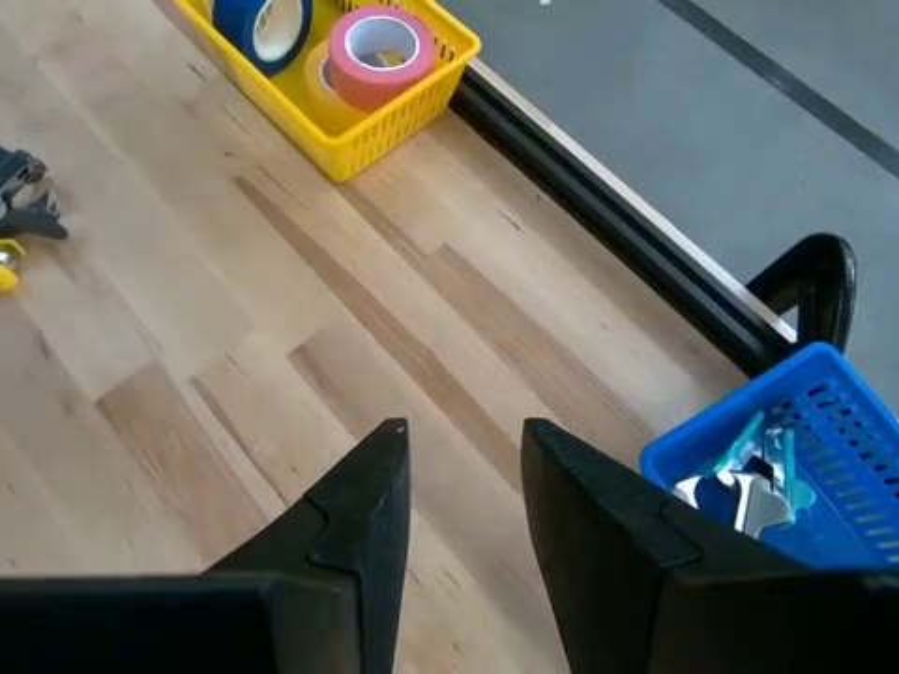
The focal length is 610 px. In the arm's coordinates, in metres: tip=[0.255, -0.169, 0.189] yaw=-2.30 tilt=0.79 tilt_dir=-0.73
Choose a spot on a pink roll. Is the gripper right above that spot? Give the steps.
Pink roll: at (375, 53)
Spot straight below the gripper: (437, 548)
Offset right in the image ~ -0.033 m
Offset up in the image ~ 0.261 m
Image right, in the arm's axes = (cos(yaw), sin(yaw)) = (cos(-2.30), sin(-2.30)) = (-0.666, -0.746)
Image up, in the arm's axes = (-sin(yaw), cos(yaw)) = (0.746, -0.666)
Move = offset right * image right + offset up * image up = -0.033 * (-0.666, -0.746) + 0.261 * (0.746, -0.666) = (0.217, -0.149) m
Goal = tip + move = (0.255, -0.169) + (0.217, -0.149) = (0.472, -0.318) m
Distance to move = sqrt(0.217**2 + (-0.149)**2) = 0.263 m
Lined up (within 0.02 m)? 0.263 >= 0.02, so no
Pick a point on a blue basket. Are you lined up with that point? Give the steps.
Blue basket: at (819, 459)
Spot straight below the gripper: (437, 548)
Offset right in the image ~ 0.191 m
Offset up in the image ~ 0.040 m
Image right, in the arm's axes = (cos(yaw), sin(yaw)) = (cos(-2.30), sin(-2.30)) = (-0.666, -0.746)
Image up, in the arm's axes = (-sin(yaw), cos(yaw)) = (0.746, -0.666)
Move = offset right * image right + offset up * image up = 0.191 * (-0.666, -0.746) + 0.040 * (0.746, -0.666) = (-0.097, -0.169) m
Goal = tip + move = (0.255, -0.169) + (-0.097, -0.169) = (0.158, -0.338) m
Distance to move = sqrt((-0.097)**2 + (-0.169)**2) = 0.195 m
Lined up (within 0.02 m)? 0.195 >= 0.02, so no
